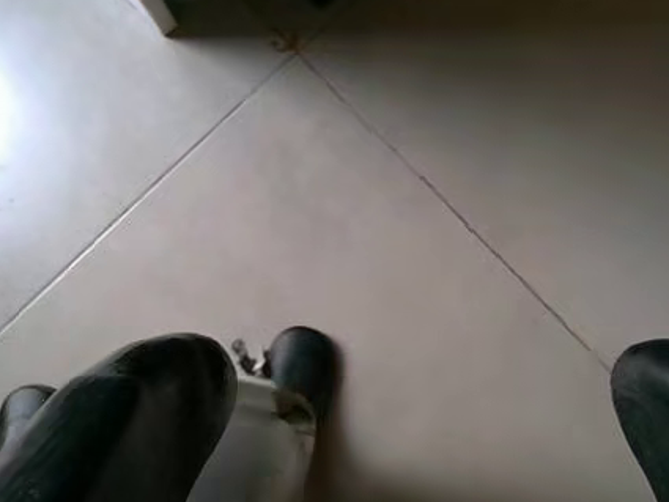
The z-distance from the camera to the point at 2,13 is 71 centimetres.
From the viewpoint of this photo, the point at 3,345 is 68 centimetres away.
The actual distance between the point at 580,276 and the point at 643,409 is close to 61 centimetres.
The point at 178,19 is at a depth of 69 centimetres.
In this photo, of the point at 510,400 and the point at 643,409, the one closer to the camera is the point at 643,409.
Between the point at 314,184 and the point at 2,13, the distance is 38 centimetres.
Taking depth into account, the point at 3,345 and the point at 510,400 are 53 centimetres apart.
